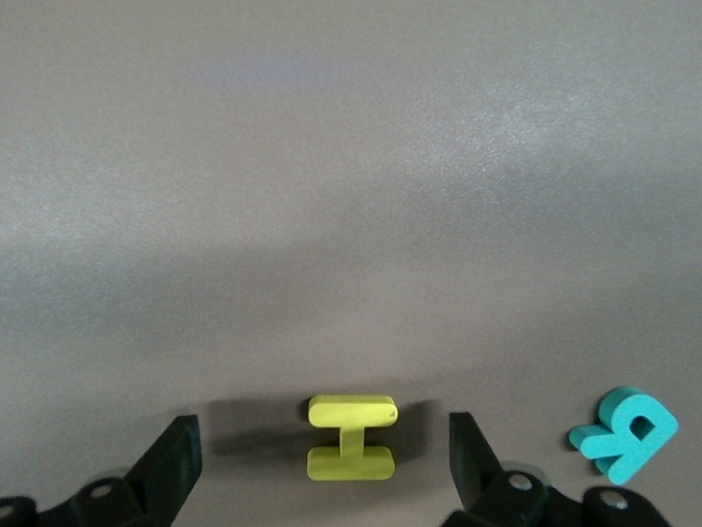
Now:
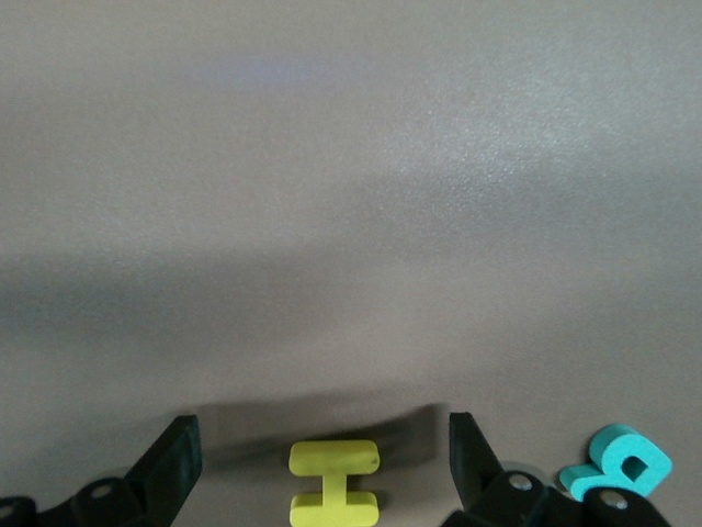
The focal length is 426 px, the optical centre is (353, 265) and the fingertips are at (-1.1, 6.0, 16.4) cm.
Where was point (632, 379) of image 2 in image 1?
[641, 343]
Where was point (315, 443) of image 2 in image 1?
[333, 396]
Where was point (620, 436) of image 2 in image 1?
[629, 397]
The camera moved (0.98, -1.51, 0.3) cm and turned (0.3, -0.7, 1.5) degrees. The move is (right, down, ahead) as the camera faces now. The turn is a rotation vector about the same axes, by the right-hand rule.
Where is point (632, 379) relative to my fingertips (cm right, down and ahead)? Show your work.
Same point in image 1: (641, 343)
Lens distortion: small
Corrected for the turn = (641, 343) rotated by (-0.3, 0.7, -1.5) degrees = (651, 338)
Disparity in y = 338 − 379 = -41 px
Pixels from centre = 338 − 265 = 73 px
Depth = (focal length × move down − pixels from centre × move ahead) / disparity = (426 × (-1.51) − 73 × 0.3) / (-41) = (-643.26 − 21.9) / (-41) = -665.16 / (-41) = 16.2 cm
Right of the camera = (x − centre x) × depth / focal length = (632 − 353) × 16.2 / 426 = 10.6 cm
Down from the camera = (y − centre y) × depth / focal length = (379 − 265) × 16.2 / 426 = 4.3 cm
Offset = (right, down, depth) − fingertips = (10.6, 4.3, 16.2) − (-1.1, 6.0, 16.4) = (11.7, -1.7, -0.2) cm
Is that point where the fingertips would close? no
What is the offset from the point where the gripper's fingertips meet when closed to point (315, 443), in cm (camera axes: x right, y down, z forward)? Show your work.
Same point in image 1: (333, 396)
Lens distortion: small
Corrected for the turn = (333, 396) rotated by (-0.3, 0.7, -1.5) degrees = (342, 399)
Disparity in y = 399 − 443 = -44 px
Pixels from centre = 399 − 265 = 134 px
Depth = (focal length × move down − pixels from centre × move ahead) / disparity = (426 × (-1.51) − 134 × 0.3) / (-44) = (-643.26 − 40.2) / (-44) = -683.46 / (-44) = 15.5 cm
Right of the camera = (x − centre x) × depth / focal length = (315 − 353) × 15.5 / 426 = -1.4 cm
Down from the camera = (y − centre y) × depth / focal length = (443 − 265) × 15.5 / 426 = 6.5 cm
Offset = (right, down, depth) − fingertips = (-1.4, 6.5, 15.5) − (-1.1, 6.0, 16.4) = (-0.3, 0.5, -0.9) cm
Is that point where the fingertips would close? yes
